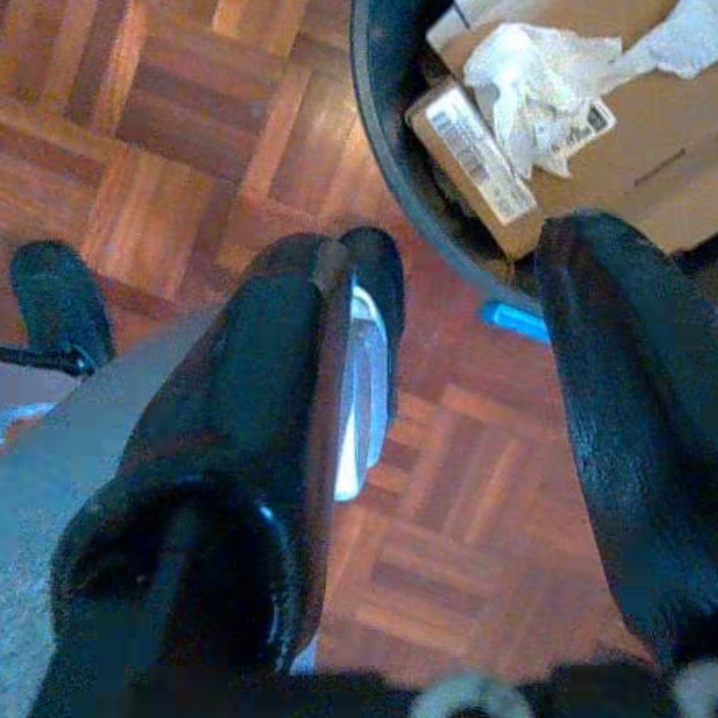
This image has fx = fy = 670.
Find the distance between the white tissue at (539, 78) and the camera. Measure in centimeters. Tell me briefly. Depth: 48.5 cm.
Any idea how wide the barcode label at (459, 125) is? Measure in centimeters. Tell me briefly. The barcode label at (459, 125): about 3.0 cm.
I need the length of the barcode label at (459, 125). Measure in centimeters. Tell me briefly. 10.2 cm.
